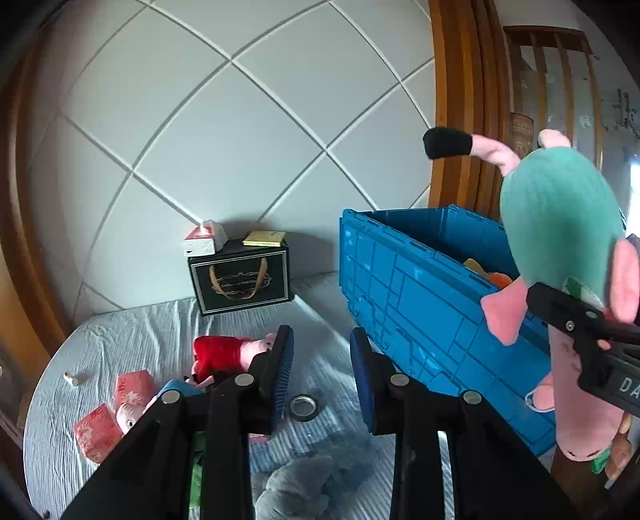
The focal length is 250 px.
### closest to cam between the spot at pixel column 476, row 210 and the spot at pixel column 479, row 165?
The spot at pixel column 479, row 165.

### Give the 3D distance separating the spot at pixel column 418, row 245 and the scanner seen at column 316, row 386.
Not in frame.

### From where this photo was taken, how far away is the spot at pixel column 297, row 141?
65.4 centimetres.

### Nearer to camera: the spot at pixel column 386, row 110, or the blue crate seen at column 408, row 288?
The blue crate seen at column 408, row 288.

